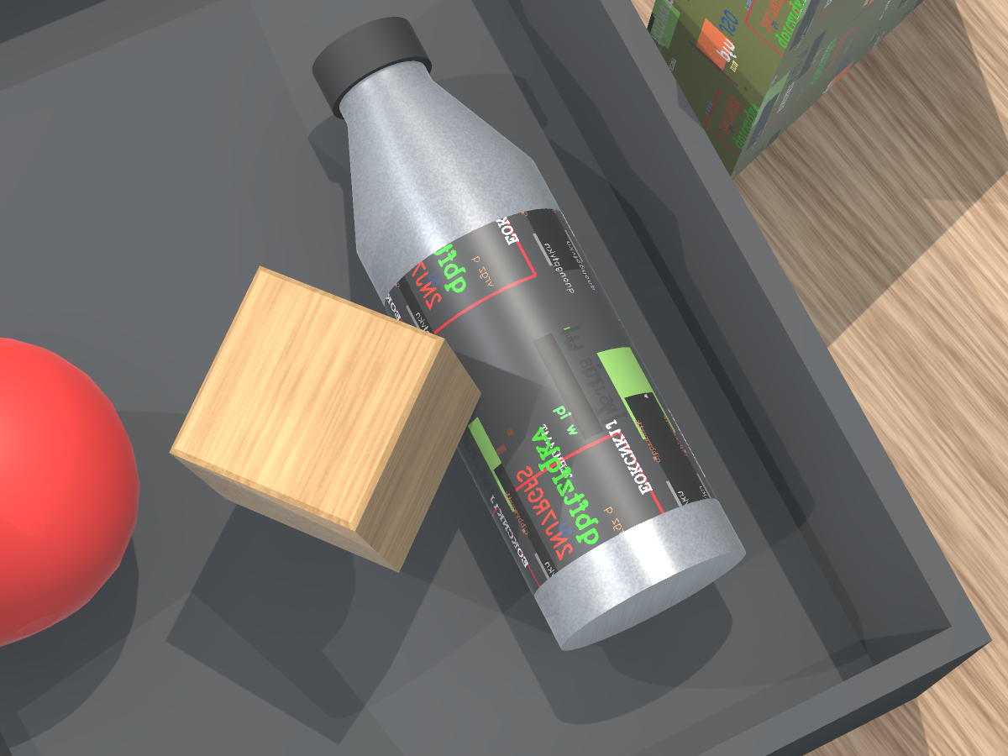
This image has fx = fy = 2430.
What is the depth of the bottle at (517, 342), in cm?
64.2
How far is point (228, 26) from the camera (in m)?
0.690
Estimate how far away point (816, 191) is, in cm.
69.2
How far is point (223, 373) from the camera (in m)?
0.575
